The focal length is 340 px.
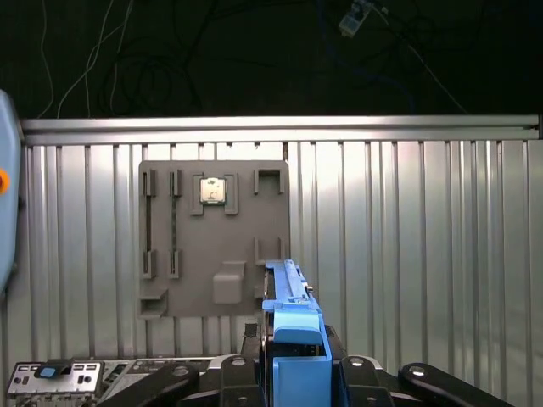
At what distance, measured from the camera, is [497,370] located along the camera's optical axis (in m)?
0.495

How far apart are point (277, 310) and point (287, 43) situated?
1358mm

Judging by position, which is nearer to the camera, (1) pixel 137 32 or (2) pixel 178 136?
(2) pixel 178 136

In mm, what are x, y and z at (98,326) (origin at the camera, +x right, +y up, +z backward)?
(-245, -167, -471)

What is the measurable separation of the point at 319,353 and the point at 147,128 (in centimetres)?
43.2

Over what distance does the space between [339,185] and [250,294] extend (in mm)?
202

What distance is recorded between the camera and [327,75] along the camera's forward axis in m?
1.319

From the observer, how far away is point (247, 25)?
4.258 feet

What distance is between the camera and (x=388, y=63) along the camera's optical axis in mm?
1331

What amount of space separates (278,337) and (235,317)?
1.230ft

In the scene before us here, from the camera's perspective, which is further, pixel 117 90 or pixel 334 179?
pixel 117 90

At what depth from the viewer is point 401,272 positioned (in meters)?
0.490

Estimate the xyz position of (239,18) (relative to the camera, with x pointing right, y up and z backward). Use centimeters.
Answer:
(-12.4, 73.9, -129.6)

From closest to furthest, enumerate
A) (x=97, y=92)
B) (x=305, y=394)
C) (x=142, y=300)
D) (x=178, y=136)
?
(x=305, y=394) < (x=142, y=300) < (x=178, y=136) < (x=97, y=92)

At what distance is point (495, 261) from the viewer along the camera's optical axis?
1.629 feet

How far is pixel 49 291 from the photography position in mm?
467

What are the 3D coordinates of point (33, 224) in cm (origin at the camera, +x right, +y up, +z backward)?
(-33.4, -2.3, -46.6)

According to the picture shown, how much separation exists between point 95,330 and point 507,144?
661 mm

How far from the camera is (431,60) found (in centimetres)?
134.1

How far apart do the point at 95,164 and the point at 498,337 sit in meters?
0.641

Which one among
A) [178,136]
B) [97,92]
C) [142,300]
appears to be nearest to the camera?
[142,300]

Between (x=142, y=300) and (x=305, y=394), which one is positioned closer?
(x=305, y=394)

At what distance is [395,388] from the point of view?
0.350 ft
